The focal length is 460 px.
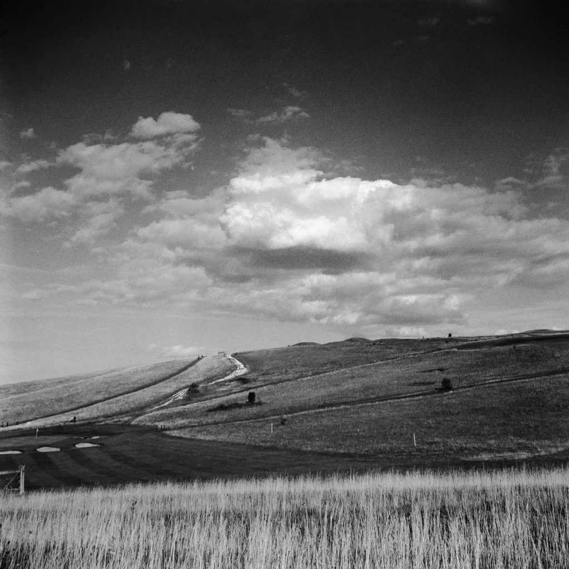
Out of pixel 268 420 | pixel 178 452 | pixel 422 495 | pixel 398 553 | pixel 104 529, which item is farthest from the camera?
pixel 268 420

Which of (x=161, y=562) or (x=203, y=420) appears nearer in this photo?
(x=161, y=562)

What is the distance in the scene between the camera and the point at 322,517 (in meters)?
15.6

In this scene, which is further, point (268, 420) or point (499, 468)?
point (268, 420)

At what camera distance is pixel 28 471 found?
36.1 meters

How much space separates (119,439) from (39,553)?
52.0 m

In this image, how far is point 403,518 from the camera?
1084 cm

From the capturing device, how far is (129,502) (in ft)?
58.5

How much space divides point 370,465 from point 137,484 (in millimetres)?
16035

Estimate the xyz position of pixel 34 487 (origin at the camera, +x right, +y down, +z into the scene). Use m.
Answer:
(-15.98, 12.99, 29.58)

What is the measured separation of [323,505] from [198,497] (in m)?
5.41

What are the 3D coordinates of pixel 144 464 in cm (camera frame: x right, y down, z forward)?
(-1170, 1499, 3856)

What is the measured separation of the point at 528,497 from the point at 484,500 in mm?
1421

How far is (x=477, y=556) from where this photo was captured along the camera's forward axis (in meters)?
8.55

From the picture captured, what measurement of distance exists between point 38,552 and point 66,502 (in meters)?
10.5

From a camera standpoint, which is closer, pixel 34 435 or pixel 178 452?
pixel 178 452

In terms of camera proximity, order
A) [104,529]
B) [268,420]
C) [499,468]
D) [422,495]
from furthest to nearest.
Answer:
1. [268,420]
2. [499,468]
3. [422,495]
4. [104,529]

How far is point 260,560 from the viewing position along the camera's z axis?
895 cm

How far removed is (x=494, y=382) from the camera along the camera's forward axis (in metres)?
70.4

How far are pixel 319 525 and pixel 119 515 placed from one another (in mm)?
6265

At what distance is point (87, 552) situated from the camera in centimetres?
946

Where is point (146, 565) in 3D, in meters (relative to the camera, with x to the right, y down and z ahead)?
(-2.85, 5.82, 9.58)

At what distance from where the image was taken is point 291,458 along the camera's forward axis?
130ft
